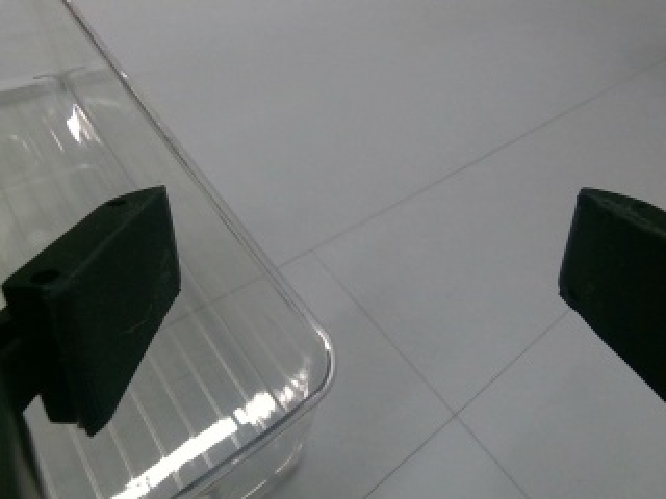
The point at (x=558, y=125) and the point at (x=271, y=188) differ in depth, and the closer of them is the point at (x=271, y=188).
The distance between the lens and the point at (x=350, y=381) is 17 cm.
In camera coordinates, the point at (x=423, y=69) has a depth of 31 cm.
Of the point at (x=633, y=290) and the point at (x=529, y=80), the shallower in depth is the point at (x=633, y=290).
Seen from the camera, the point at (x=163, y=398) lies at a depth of 16 cm.
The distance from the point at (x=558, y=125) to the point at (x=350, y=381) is 23 cm.
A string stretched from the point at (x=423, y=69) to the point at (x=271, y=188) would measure 16 cm.
